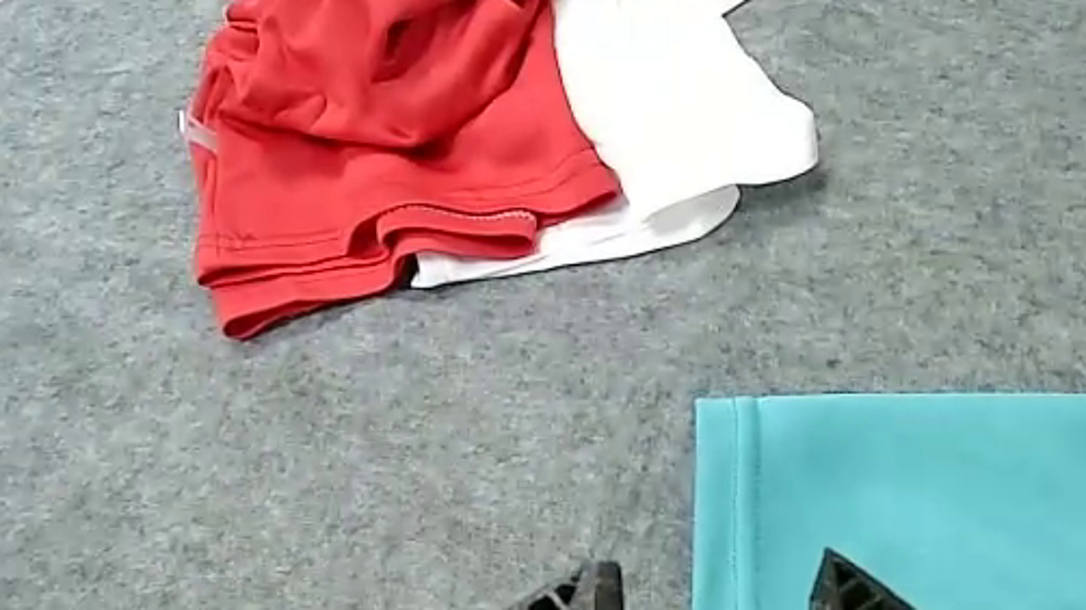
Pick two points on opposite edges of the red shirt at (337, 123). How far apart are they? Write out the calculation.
Actual size ≈ 16.8 cm
Opposite edges: (202, 123), (574, 123)
Size in pixels = 574 - 202 = 372 px
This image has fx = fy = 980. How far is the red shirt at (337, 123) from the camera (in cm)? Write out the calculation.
Distance from the camera = focal length × actual size / size in pixels = 980 × 16.8 / 372 = 44.3 cm
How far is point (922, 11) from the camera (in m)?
0.454
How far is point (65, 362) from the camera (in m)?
0.395
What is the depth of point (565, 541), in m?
0.314
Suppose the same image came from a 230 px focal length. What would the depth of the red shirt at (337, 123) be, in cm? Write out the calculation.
Distance from the camera = focal length × actual size / size in pixels = 230 × 16.8 / 372 = 10.4 cm
